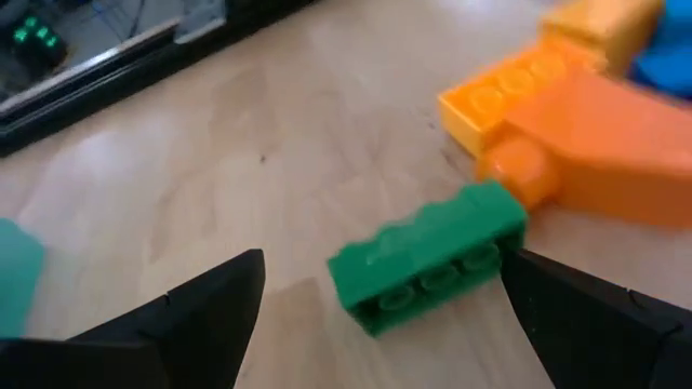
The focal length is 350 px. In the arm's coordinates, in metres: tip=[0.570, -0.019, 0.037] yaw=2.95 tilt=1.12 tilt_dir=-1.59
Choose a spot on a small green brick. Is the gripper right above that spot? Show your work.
Small green brick: pixel (426, 269)
Going straight down, the gripper lands at: (384, 265)
Error right in the picture ≈ 0.013 m
Error up in the picture ≈ -0.003 m
Picture right, in the arm's axes = (cos(yaw), sin(yaw)) = (cos(2.95), sin(2.95)) = (-0.982, 0.190)
Picture up, in the arm's axes = (-sin(yaw), cos(yaw)) = (-0.190, -0.982)
Move = error right · picture right + error up · picture up = 0.013 · (-0.982, 0.190) + (-0.003) · (-0.190, -0.982) = (-0.012, 0.005) m
Target = tip + move = (0.570, -0.019) + (-0.012, 0.005) = (0.558, -0.014) m
Length of the move = √((-0.012)² + 0.005²) = 0.013 m
Lined up (within 0.02 m)? 0.013 < 0.02, so yes
